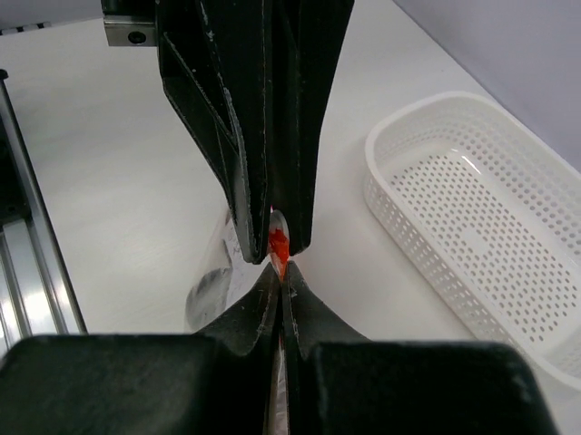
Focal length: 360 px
Of the two, the spot at (44,414) and the spot at (497,205), which one is farther back? Measured from the camera, the farther of the spot at (44,414) and the spot at (497,205) is the spot at (497,205).
Distance of the spot at (564,213) from the lens? Give it in centimeters. The z-distance from the camera to the spot at (564,213) is 45.4 cm.
Looking at this photo, is the spot at (463,31) or the spot at (106,155) farther from where the picture was taken? Of the spot at (463,31) and the spot at (106,155), the one sitting further away is the spot at (463,31).
How far off is the spot at (100,212) from whoever took this picture? Give it in centimeters. The spot at (100,212) lies at roughly 41.2 cm from the camera.
How far away does the spot at (509,142) sit from the point where this was shot? Give it in centimeters. The spot at (509,142) lies at roughly 47.3 cm from the camera.
